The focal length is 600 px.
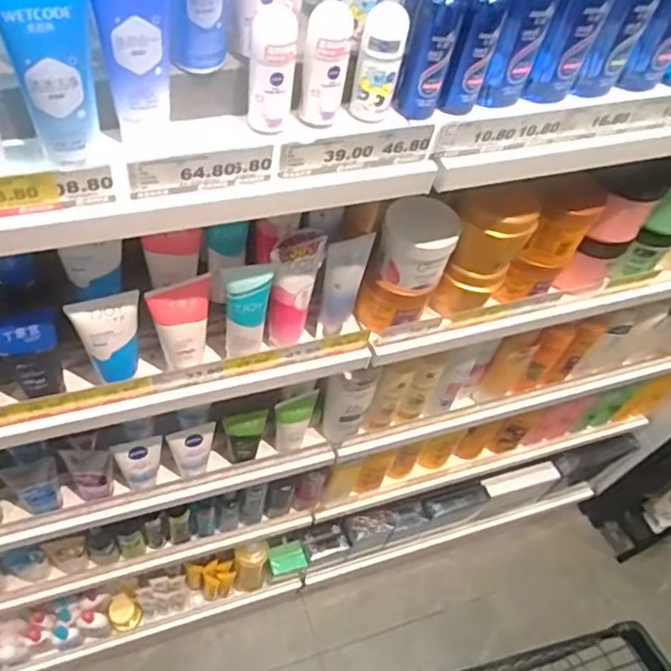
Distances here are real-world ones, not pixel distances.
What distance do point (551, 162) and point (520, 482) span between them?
4.129 feet

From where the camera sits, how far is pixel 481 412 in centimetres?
128.4

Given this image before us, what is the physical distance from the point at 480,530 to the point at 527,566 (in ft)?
1.082

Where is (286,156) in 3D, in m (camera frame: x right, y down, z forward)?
(-0.044, -0.155, 0.525)

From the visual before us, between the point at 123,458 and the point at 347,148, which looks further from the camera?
the point at 123,458

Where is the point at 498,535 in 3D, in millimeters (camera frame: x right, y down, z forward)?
(527, 660, 2015)

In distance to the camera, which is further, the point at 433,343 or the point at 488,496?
the point at 488,496

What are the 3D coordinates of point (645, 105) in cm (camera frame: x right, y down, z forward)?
(32.5, -24.3, 67.7)

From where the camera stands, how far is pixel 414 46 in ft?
1.971

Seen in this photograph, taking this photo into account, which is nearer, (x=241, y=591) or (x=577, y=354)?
(x=577, y=354)

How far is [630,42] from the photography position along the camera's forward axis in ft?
2.233

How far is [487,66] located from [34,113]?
0.439 m

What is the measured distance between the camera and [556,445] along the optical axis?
169.0cm

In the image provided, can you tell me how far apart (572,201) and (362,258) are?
28.2 centimetres

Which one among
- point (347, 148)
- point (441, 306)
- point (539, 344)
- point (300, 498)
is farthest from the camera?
point (300, 498)

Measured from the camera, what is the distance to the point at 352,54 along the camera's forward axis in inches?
23.02

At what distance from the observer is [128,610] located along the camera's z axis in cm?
150.8

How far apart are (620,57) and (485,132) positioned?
8.36 inches

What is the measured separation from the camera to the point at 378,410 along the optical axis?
3.606 ft

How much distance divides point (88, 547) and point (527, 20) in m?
1.155

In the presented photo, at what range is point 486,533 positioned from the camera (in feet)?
6.504

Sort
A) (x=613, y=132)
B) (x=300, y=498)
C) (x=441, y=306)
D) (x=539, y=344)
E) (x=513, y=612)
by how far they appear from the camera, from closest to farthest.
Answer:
1. (x=613, y=132)
2. (x=441, y=306)
3. (x=539, y=344)
4. (x=300, y=498)
5. (x=513, y=612)

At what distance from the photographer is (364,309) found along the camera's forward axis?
0.872m
